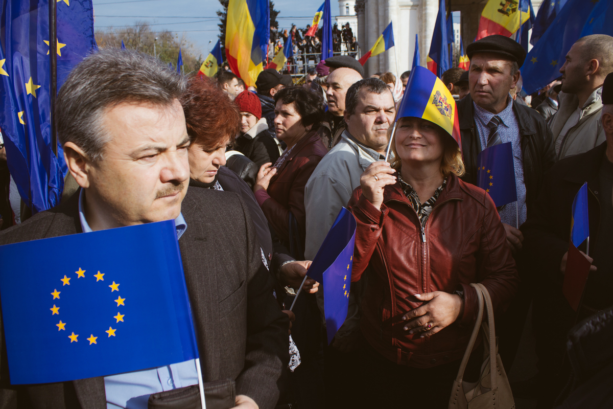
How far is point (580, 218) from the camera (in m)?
1.866
